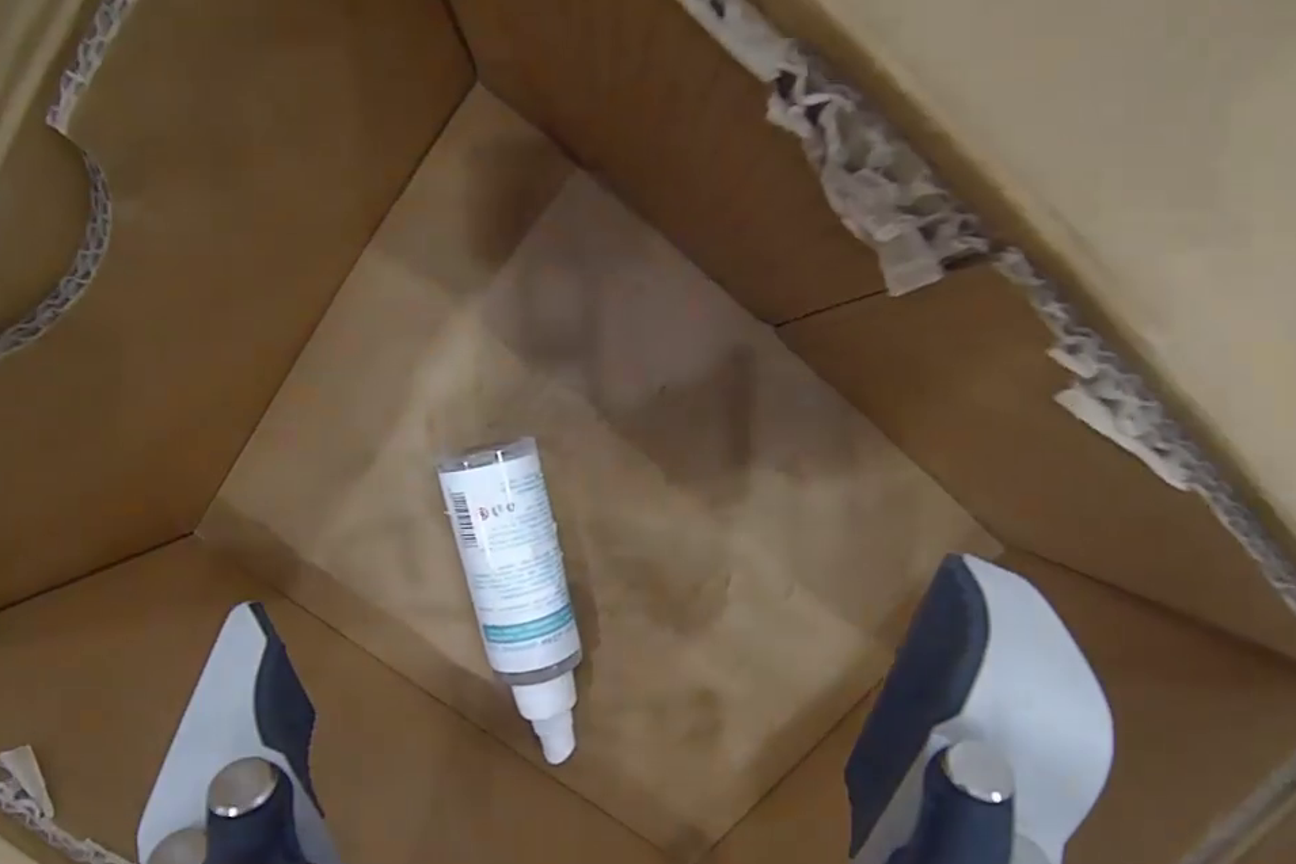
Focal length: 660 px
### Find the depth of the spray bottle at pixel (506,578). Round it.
About 0.25 meters from the camera.

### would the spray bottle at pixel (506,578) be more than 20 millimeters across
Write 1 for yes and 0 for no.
1

